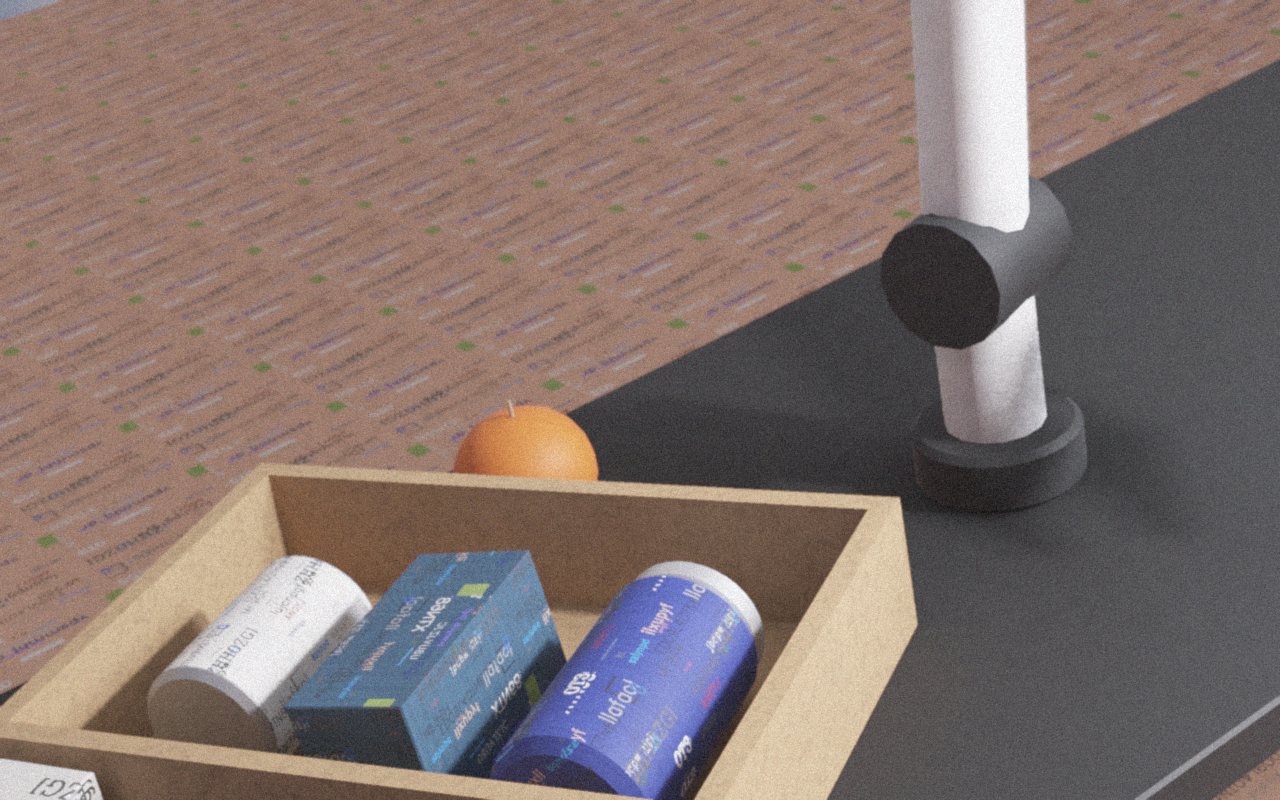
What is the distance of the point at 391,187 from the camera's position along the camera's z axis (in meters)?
3.865

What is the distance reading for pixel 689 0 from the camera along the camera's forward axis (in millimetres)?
4581

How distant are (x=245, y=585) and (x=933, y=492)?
385mm

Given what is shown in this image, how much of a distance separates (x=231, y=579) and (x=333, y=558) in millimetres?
64

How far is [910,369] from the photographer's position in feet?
4.484

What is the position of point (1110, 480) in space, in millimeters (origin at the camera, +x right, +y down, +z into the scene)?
(260, 45, 1203)

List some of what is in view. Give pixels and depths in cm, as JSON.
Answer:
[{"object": "can", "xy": [257, 659], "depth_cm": 105.6}]

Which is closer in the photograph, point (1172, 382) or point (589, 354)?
point (1172, 382)

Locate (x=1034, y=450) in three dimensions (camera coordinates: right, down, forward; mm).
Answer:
(214, 27, 1177)

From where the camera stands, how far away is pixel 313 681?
3.295 feet

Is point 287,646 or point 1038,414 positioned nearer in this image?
point 287,646

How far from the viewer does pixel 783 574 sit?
1111mm

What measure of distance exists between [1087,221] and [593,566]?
541 millimetres

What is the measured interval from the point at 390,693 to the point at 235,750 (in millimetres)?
75

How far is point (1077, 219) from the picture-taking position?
1529 millimetres

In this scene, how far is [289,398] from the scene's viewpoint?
313.5 centimetres

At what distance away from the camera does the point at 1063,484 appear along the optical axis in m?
1.191
